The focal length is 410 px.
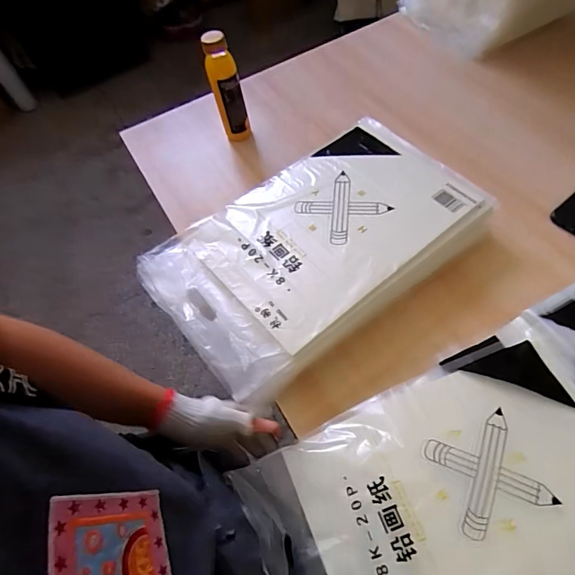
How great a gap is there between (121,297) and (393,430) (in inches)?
54.23

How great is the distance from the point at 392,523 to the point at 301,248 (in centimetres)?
36.8

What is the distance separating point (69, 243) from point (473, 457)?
5.916 feet

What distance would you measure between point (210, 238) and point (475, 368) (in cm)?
41.0

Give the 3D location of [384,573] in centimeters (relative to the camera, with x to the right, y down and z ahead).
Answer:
(10.1, 29.7, 38.8)

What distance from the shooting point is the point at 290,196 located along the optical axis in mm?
647

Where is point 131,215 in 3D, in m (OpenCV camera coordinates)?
(-0.640, -0.290, 1.776)

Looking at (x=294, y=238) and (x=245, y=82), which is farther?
(x=245, y=82)

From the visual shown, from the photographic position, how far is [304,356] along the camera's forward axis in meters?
0.51

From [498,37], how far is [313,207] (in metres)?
0.59

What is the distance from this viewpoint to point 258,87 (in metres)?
0.92

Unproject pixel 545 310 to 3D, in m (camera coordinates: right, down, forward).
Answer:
(0.346, 0.032, 0.522)

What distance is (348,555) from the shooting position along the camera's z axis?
1.343 feet

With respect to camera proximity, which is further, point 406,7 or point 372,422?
point 406,7

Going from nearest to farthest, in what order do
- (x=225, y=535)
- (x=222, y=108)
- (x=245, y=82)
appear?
(x=225, y=535) < (x=222, y=108) < (x=245, y=82)

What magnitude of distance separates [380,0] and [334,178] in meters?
2.22

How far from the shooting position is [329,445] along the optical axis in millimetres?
465

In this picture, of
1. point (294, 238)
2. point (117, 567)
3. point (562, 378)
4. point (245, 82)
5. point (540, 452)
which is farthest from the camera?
point (245, 82)

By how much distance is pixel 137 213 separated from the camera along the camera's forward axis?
1.77 metres

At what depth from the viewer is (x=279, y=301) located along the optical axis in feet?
1.78

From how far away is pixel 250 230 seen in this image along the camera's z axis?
61.9cm

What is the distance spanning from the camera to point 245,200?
2.165ft

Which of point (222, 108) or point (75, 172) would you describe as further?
point (75, 172)
